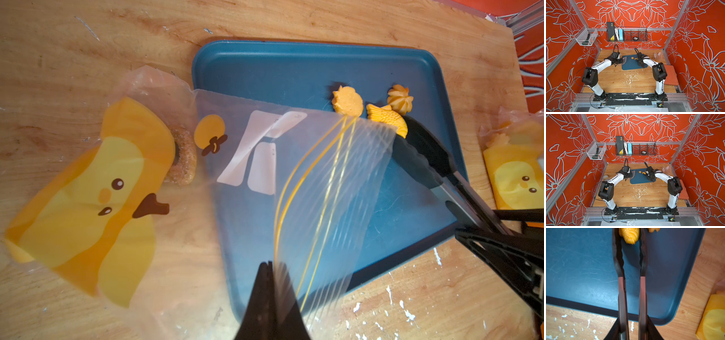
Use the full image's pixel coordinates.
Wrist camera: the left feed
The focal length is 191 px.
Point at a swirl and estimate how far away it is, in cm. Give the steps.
Pixel: (400, 98)
Endpoints: (395, 112), (404, 87)
Span in the image = sqrt((404 - 395)^2 + (112 - 87)^2) = 27 px
Actual span ≈ 3.7 cm
Depth = focal length * actual span / span in the image = 191 * 3.7 / 27 = 26.2 cm
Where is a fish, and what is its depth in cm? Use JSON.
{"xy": [387, 119], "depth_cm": 25.3}
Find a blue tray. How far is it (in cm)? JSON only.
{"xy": [294, 65], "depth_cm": 23.0}
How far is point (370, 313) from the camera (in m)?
0.230
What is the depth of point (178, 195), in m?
0.176
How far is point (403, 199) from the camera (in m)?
0.265
